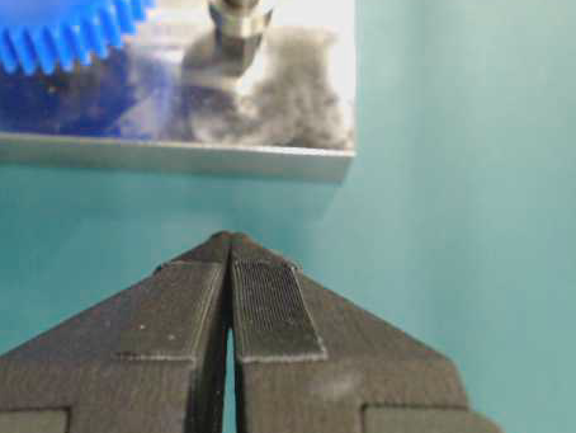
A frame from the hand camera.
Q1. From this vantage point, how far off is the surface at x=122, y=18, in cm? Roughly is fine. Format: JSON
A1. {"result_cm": 26}

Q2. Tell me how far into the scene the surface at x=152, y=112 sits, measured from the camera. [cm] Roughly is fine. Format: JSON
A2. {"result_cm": 30}

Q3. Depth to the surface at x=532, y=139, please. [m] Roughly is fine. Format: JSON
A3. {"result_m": 0.33}

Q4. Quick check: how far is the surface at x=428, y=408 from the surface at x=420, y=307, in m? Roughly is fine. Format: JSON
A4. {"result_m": 0.22}

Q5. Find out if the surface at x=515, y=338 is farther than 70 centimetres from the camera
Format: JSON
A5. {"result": false}

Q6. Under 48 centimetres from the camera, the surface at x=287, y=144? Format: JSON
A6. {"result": true}

